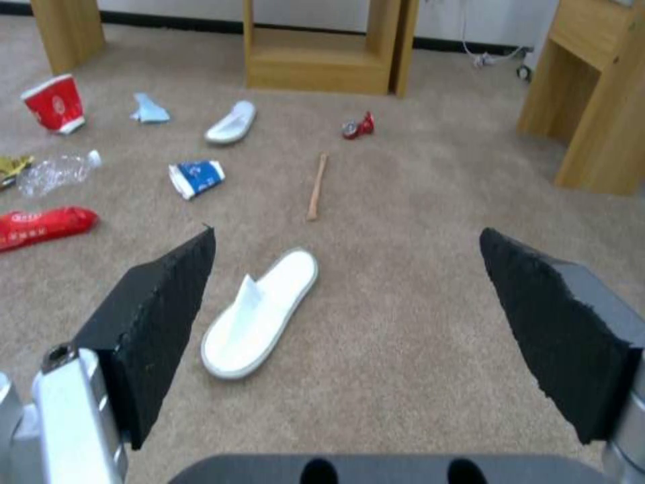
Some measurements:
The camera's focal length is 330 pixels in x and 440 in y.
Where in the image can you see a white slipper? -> column 259, row 316
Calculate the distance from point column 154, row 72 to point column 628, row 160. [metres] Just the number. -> 1.625
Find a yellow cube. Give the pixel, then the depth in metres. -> no yellow cube in view
